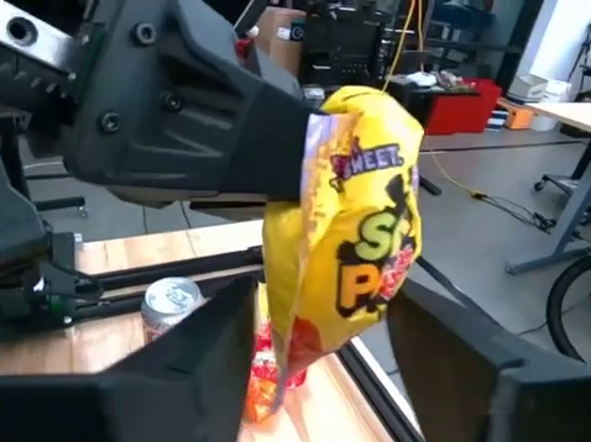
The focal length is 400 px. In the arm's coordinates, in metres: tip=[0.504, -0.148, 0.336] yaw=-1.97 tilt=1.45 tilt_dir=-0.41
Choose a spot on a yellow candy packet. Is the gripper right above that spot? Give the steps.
Yellow candy packet: pixel (361, 211)
Spot straight below the gripper: (327, 290)
Error right in the picture ≈ 0.001 m
Error up in the picture ≈ -0.014 m (as if seen from straight overhead; perspective puts the point's pixel above the landing spot)
Picture right, in the arm's axes = (cos(yaw), sin(yaw)) = (cos(-1.97), sin(-1.97)) = (-0.389, -0.921)
Picture up, in the arm's axes = (-sin(yaw), cos(yaw)) = (0.921, -0.389)
Move = error right * picture right + error up * picture up = 0.001 * (-0.389, -0.921) + (-0.014) * (0.921, -0.389) = (-0.013, 0.005) m
Goal = tip + move = (0.504, -0.148) + (-0.013, 0.005) = (0.491, -0.143) m
Length of the move = sqrt((-0.013)^2 + 0.005^2) = 0.014 m
Lined up (within 0.02 m)? 0.014 < 0.02, so yes
